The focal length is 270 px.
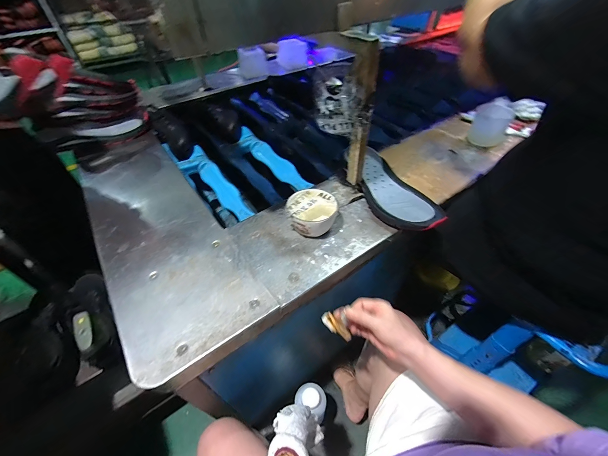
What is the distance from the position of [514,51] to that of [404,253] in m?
0.84

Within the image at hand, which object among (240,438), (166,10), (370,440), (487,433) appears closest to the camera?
(166,10)

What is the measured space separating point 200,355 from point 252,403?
0.44 metres

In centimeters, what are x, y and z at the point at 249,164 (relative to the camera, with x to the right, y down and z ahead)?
(-18.7, -21.8, 92.2)

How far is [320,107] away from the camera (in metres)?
0.52

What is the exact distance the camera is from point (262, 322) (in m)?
0.46

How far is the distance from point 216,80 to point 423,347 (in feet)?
4.76

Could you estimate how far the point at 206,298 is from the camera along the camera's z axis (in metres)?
0.49

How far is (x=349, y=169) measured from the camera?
0.60 meters

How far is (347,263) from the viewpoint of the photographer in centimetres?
53.4

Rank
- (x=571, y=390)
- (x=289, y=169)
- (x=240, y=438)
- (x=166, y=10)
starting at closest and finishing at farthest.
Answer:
(x=166, y=10) → (x=240, y=438) → (x=289, y=169) → (x=571, y=390)

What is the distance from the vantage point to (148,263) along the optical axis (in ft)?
1.79

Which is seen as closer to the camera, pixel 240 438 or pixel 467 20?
pixel 467 20

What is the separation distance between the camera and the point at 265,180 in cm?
84.5

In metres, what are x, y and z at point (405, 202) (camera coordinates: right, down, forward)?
(0.228, -0.056, 0.602)

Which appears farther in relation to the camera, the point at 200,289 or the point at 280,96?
the point at 280,96

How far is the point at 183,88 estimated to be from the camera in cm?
128.5

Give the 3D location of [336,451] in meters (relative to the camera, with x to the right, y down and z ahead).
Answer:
(0.106, 0.724, 0.871)

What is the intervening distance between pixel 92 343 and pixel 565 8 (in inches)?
39.34

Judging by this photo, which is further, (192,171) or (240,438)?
(192,171)

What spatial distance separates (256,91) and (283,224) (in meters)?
0.98

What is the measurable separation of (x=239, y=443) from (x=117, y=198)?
0.63 m

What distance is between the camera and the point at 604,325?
0.47 meters
